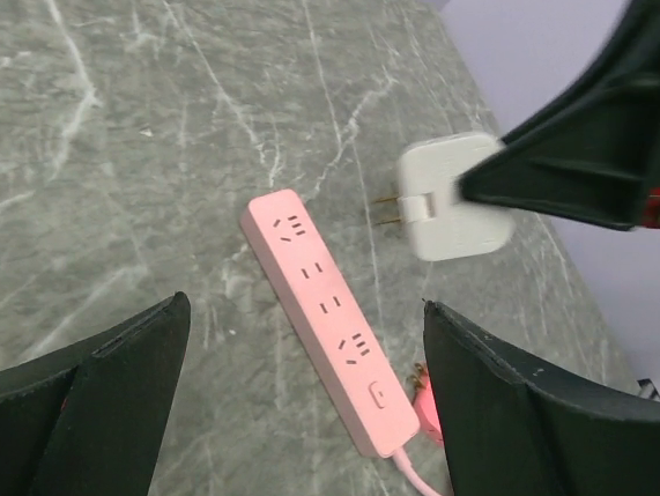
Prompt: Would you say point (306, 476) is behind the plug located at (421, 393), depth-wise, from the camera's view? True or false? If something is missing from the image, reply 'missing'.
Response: false

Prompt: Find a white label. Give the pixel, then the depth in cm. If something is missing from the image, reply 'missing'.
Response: missing

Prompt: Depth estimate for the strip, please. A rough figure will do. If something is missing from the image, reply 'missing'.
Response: Somewhere near 32 centimetres.

